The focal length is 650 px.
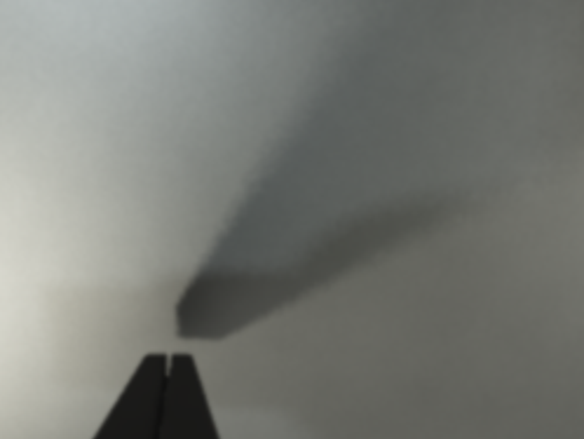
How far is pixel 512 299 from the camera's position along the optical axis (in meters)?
0.115

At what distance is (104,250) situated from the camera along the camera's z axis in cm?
10.7

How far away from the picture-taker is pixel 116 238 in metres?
0.106

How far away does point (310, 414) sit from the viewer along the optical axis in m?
0.126

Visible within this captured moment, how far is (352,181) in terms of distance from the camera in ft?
0.339

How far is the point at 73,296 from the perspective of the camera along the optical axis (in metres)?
0.111

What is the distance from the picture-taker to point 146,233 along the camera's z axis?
0.348ft

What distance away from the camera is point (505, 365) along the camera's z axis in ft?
0.401

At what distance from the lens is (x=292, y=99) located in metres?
0.097
